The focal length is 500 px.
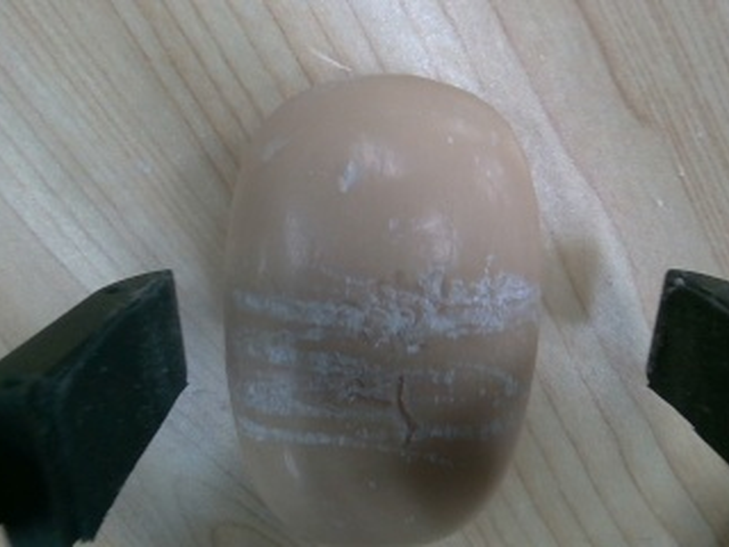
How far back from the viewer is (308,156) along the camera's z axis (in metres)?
0.08

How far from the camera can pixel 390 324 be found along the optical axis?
7.6 cm

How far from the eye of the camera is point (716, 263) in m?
0.10

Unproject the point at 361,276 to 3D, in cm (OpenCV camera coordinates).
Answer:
(0.0, 0.1, 7.5)

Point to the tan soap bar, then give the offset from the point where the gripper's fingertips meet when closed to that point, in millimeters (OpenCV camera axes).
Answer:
(386, 308), offset (-11, -1, -36)

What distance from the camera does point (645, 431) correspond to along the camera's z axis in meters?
0.12

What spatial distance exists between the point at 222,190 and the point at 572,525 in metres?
0.12

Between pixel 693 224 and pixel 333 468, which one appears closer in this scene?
pixel 333 468

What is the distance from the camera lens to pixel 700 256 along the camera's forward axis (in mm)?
105

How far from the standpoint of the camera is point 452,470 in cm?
8.3

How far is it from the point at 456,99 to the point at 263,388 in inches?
2.21

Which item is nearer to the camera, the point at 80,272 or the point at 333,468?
the point at 333,468

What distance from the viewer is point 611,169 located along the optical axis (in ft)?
0.33

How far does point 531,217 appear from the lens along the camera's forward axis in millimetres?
83

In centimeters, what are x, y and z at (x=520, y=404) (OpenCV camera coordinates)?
(2.7, 2.3, 8.6)

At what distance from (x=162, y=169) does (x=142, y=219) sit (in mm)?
11

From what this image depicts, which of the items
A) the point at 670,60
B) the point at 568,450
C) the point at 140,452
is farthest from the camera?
the point at 568,450

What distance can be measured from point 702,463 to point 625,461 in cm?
2.0
